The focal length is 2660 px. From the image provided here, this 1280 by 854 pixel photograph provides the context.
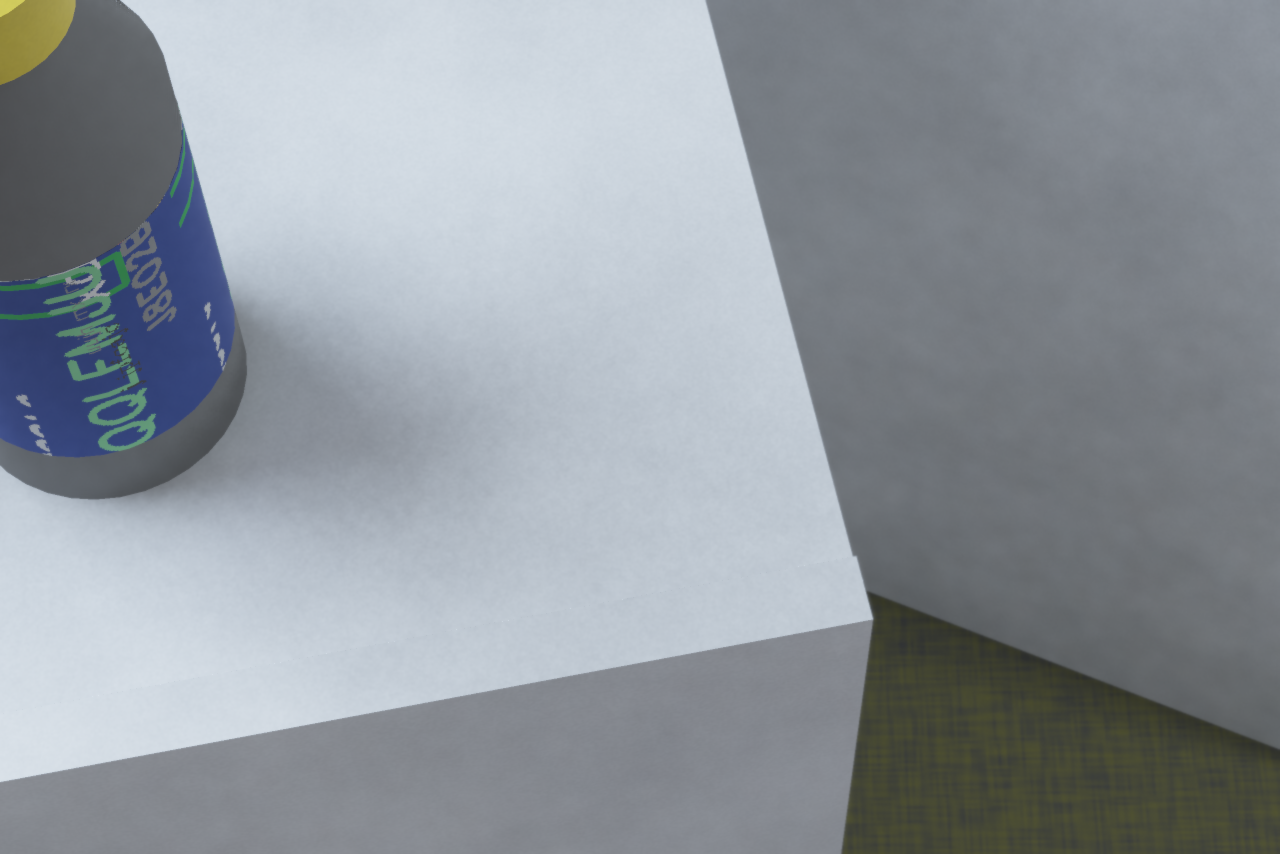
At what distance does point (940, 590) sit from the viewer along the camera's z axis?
1.086 metres

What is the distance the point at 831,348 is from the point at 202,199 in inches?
21.97

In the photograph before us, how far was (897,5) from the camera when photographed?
78.8 cm

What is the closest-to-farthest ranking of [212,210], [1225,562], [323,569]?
[323,569]
[212,210]
[1225,562]

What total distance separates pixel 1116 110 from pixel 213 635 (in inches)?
16.68

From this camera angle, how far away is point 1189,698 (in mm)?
1073

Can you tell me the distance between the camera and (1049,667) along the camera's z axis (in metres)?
1.099

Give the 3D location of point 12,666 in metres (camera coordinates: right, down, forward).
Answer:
(-0.104, 0.040, 0.439)

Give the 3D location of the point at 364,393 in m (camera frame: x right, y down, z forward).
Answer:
(-0.048, -0.006, 0.464)

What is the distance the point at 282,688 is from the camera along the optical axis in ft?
1.428

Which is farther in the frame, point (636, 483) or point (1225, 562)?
point (1225, 562)

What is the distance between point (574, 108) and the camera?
493 mm

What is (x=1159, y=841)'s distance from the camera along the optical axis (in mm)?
1061

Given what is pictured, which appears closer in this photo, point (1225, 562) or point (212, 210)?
point (212, 210)

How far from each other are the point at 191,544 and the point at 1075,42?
0.399 meters

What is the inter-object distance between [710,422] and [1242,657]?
0.615m

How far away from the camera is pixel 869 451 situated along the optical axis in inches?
40.00

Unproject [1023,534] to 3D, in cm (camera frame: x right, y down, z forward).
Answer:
(14.7, 4.1, 101.9)

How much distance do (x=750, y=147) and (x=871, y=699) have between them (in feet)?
0.987

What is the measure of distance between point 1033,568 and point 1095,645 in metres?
0.054

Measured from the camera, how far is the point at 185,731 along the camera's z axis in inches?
17.00

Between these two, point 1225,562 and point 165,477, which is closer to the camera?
point 165,477

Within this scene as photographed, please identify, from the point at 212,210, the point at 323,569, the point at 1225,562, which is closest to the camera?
the point at 323,569
